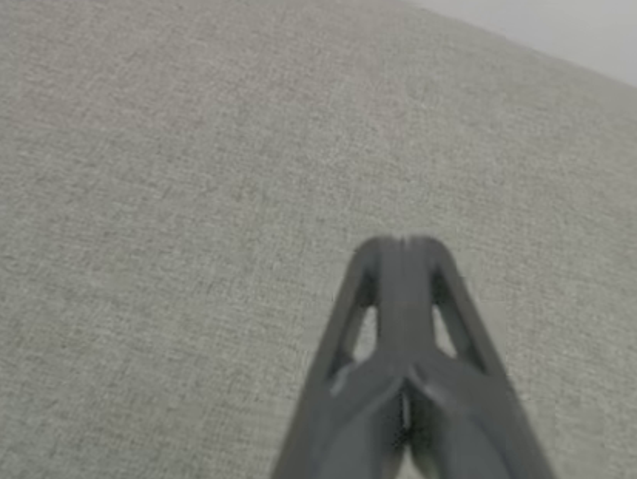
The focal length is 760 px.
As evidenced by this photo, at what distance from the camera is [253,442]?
0.205 metres

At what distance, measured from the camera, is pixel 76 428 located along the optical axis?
0.196 metres

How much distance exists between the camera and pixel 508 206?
0.290 meters

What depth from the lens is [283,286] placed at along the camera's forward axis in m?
0.239

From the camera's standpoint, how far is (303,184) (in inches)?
10.74

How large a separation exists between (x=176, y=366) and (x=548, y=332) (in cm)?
12.1

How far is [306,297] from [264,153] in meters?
0.067

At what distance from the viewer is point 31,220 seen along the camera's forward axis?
0.237 meters

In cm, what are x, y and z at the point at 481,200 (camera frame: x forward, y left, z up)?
(28.9, -6.3, 1.5)

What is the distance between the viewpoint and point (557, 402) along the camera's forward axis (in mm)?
233

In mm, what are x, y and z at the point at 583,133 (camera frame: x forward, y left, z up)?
(344, -125, 50)

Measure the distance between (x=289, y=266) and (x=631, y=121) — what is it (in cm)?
21.7

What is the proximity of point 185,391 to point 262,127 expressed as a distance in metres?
0.118

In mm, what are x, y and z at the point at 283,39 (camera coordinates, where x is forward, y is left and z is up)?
(343, 18, 93)

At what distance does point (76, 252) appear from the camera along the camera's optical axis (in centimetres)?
23.2

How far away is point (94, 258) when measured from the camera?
23.2cm
